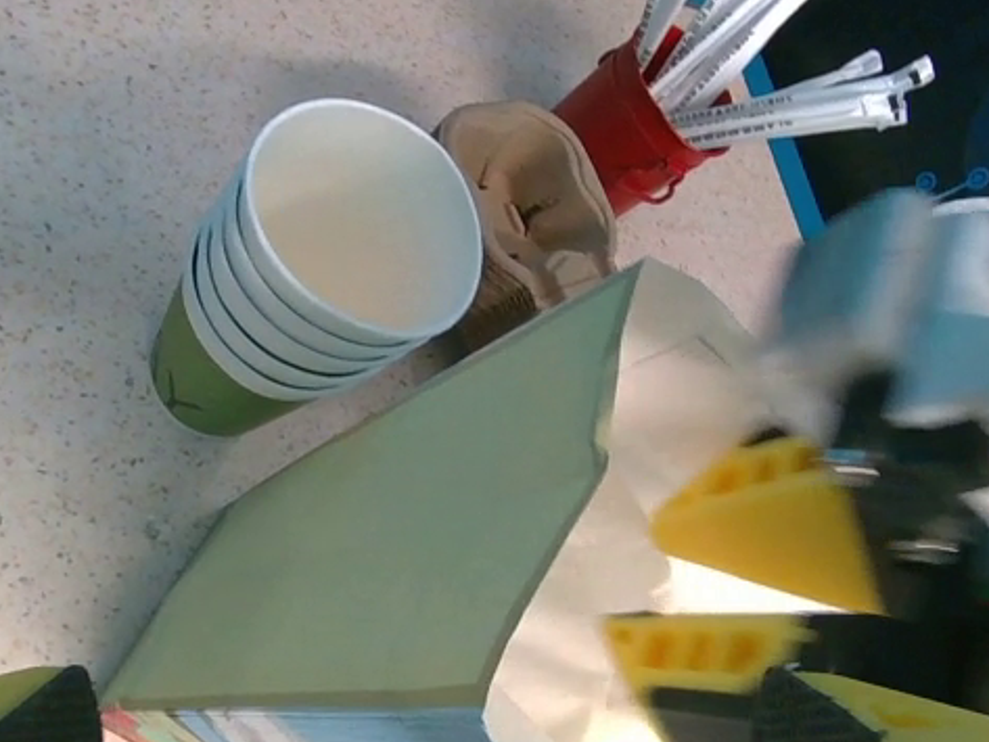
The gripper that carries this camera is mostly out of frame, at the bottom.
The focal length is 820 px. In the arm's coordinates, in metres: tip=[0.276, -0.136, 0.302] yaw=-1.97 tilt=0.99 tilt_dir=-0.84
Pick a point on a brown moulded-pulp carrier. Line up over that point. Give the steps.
Brown moulded-pulp carrier: at (530, 205)
Where the gripper would land: (27, 728)
Error right in the picture ≈ 0.210 m
Error up in the picture ≈ 0.286 m
Picture right, in the arm's axes = (cos(yaw), sin(yaw)) = (cos(-1.97), sin(-1.97)) = (-0.389, -0.921)
Picture up, in the arm's axes = (-sin(yaw), cos(yaw)) = (0.921, -0.389)
Move = error right × picture right + error up × picture up = 0.210 × (-0.389, -0.921) + 0.286 × (0.921, -0.389) = (0.182, -0.305) m
Target = tip + move = (0.276, -0.136) + (0.182, -0.305) = (0.458, -0.441) m
Distance to move = √(0.182² + (-0.305)²) = 0.355 m
Lined up before moving (within 0.02 m)? 0.355 ≥ 0.02, so no
